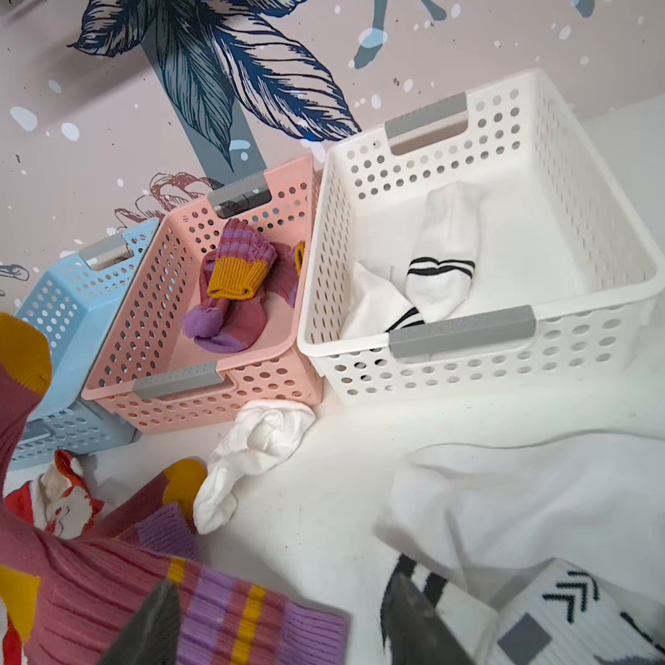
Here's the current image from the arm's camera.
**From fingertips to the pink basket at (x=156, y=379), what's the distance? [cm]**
26.1

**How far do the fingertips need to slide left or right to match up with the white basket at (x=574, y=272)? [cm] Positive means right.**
+23.4

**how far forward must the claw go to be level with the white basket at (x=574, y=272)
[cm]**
26.7

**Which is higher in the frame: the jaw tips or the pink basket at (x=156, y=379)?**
the pink basket at (x=156, y=379)

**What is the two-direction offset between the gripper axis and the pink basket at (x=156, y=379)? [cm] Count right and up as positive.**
[-10.1, -7.1]

